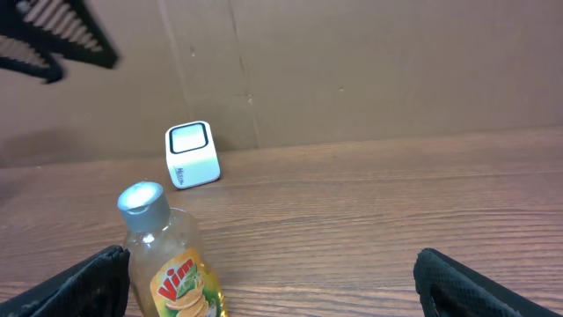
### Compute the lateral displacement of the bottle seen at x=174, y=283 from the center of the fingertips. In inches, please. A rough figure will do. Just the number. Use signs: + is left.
3

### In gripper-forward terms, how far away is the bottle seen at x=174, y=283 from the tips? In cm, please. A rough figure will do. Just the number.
8

